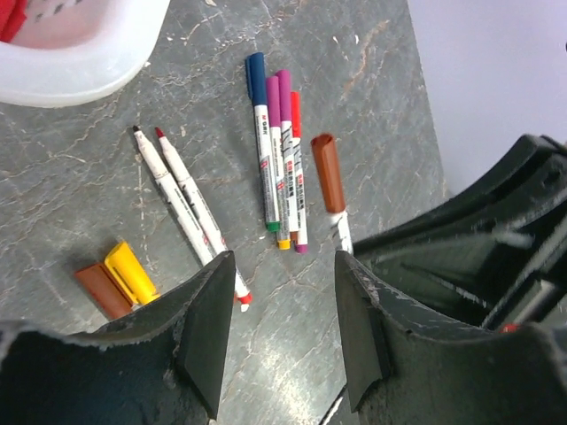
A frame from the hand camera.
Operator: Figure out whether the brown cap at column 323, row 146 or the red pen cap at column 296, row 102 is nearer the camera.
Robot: The brown cap.
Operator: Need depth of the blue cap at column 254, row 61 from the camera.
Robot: 26.6 cm.
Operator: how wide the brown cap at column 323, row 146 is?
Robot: 1.1 cm.
